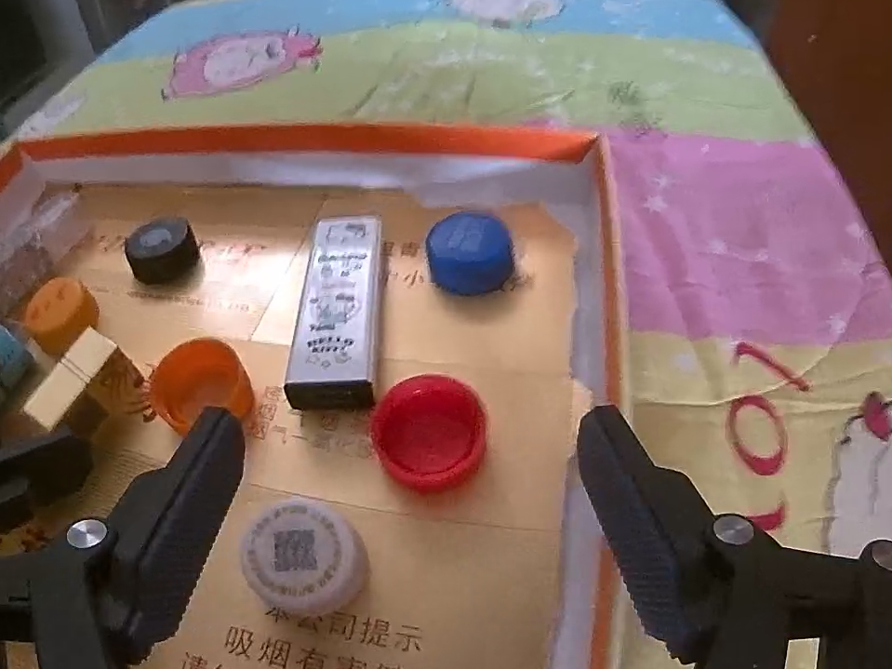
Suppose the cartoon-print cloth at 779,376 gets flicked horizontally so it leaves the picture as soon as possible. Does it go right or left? Right
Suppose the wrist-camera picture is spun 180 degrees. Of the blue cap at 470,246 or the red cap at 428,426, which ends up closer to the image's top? The red cap
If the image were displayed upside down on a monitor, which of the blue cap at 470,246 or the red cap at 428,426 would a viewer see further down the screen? The blue cap
